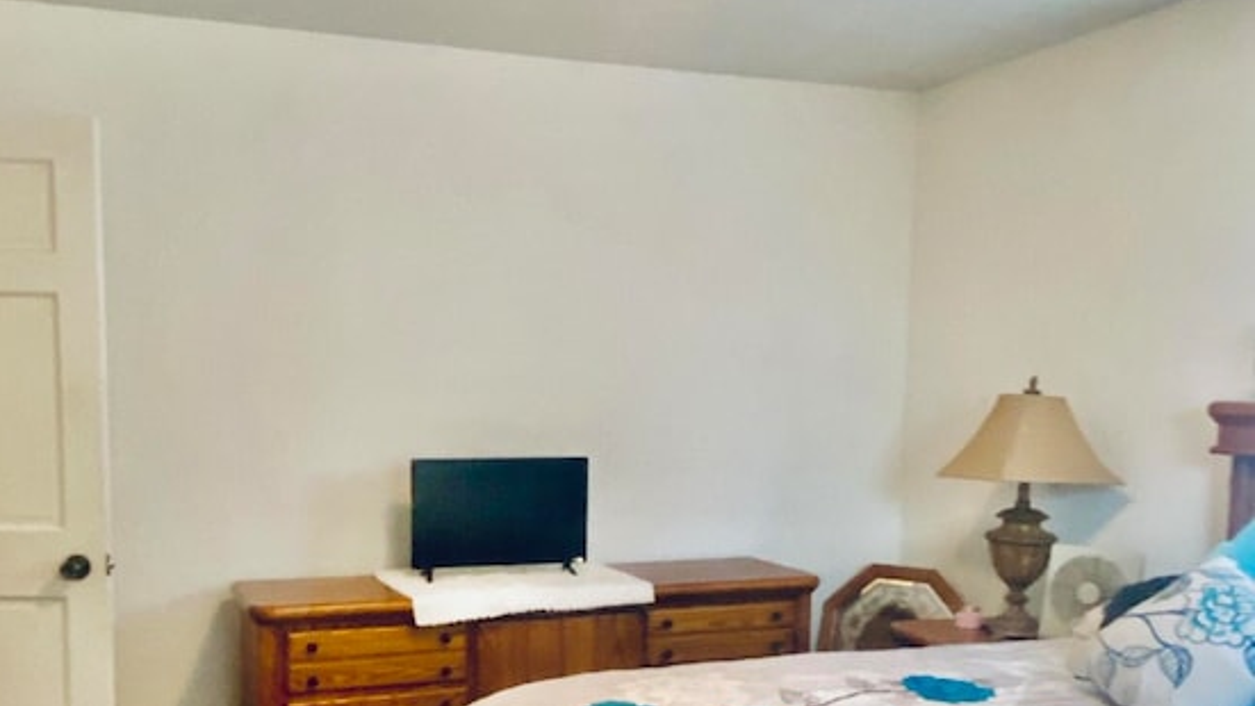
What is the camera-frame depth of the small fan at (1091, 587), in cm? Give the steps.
Edge pixels: (1045, 578), (1132, 578)
True size across the view ≈ 25.7 cm
Size in pixels = 1132 − 1045 = 87 px
Focal length ≈ 1140 px
Depth = focal length × true size / size in pixels = 1140 × 25.7 / 87 = 336.8 cm
